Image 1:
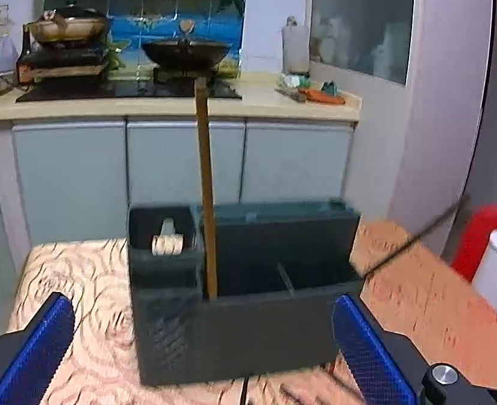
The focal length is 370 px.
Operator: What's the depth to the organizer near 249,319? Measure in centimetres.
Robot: 30.6 centimeters or so.
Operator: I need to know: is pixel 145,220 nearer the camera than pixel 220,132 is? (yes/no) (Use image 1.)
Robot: Yes
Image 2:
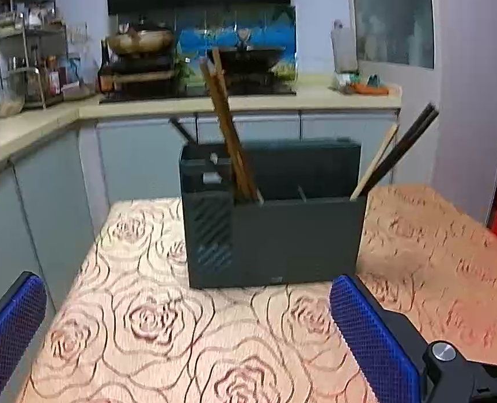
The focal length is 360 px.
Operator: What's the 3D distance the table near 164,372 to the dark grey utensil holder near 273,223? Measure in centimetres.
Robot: Around 19.4 centimeters.
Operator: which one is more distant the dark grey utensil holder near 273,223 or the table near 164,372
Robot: That would be the dark grey utensil holder.
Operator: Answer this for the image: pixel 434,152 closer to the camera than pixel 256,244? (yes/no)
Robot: No
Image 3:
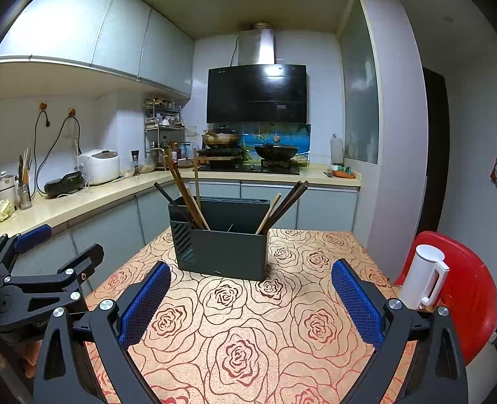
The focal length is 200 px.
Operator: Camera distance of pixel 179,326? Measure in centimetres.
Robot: It's roughly 27.5 centimeters from the lens.
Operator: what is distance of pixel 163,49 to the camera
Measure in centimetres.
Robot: I'd estimate 114.7 centimeters.
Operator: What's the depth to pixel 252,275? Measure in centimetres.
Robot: 41.1 centimeters from the camera.
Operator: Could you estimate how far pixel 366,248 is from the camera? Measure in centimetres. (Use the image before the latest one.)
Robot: Estimated at 50.4 centimeters.
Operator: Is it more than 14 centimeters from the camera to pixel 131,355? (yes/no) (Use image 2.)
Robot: Yes
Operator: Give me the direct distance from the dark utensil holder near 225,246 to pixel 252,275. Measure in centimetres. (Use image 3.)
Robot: Straight line: 8.7 centimeters.
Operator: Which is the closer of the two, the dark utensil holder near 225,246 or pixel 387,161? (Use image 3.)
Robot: The dark utensil holder near 225,246 is the nearer one.
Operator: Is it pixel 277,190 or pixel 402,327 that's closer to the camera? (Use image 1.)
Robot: Pixel 402,327, by the look of it.
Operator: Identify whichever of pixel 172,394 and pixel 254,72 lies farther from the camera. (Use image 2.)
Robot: Pixel 254,72, it's more distant.
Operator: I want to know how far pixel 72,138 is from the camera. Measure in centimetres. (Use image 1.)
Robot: Roughly 101.5 centimeters.
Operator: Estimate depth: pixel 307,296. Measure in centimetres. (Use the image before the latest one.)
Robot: I'd say 41.1 centimeters.
